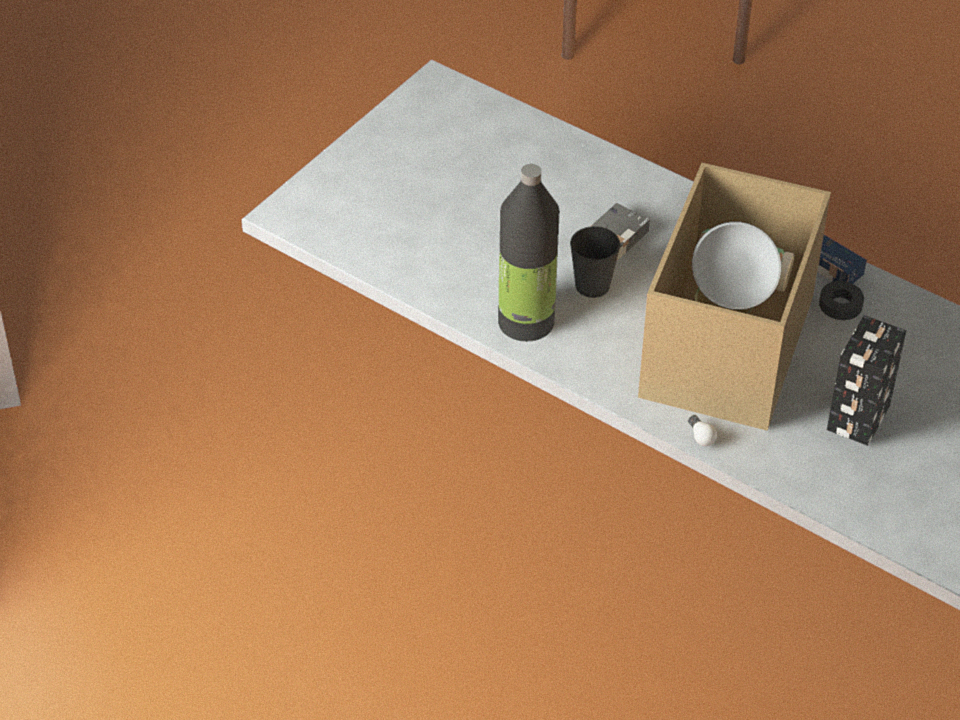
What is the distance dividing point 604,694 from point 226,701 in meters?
0.632

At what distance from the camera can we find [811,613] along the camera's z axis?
3.703 m

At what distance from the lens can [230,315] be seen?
13.756ft

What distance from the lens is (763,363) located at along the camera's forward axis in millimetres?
3072

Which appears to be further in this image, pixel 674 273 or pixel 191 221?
pixel 191 221

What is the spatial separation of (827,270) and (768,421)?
348 mm

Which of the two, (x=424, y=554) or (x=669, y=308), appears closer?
(x=669, y=308)

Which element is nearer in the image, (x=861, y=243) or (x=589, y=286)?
(x=589, y=286)

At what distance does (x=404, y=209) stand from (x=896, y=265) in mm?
1260

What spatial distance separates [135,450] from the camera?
3.949 meters

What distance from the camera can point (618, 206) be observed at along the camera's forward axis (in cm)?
346.4

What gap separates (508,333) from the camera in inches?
129.58

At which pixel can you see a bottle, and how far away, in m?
(528, 259), 3.163 m

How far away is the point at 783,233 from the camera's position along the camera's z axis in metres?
3.283

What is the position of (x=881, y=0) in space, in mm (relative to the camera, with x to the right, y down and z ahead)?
(923, -826, 4913)

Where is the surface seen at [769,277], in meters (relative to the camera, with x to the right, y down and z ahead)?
(0.429, -0.122, 3.165)

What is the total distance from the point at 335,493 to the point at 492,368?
1.396 feet

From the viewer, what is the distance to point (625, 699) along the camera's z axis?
140.82 inches
